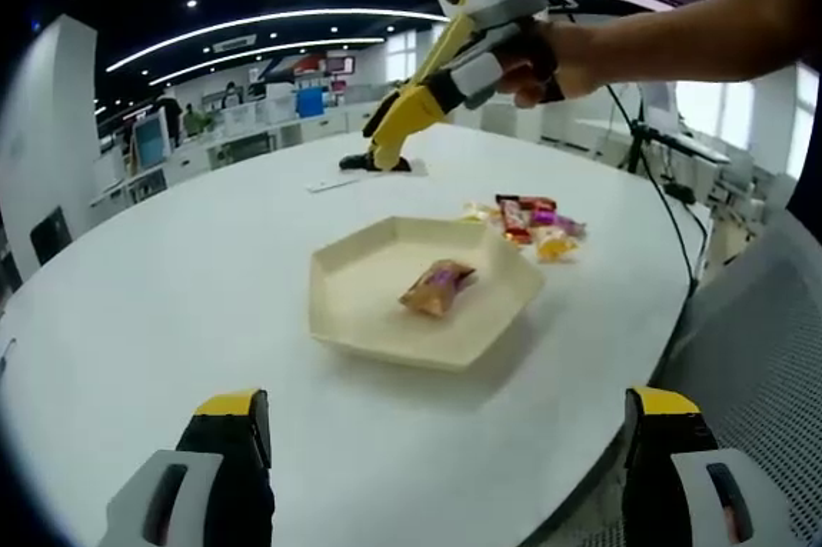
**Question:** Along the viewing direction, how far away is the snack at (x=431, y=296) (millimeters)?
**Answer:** It's roughly 253 mm from the lens.

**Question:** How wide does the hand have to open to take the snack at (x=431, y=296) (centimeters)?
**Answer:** Somewhere near 3.7 cm.

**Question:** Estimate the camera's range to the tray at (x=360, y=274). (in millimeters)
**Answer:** Depth: 305 mm.

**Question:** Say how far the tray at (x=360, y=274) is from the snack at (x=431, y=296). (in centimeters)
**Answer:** Looks like 9.2 cm.

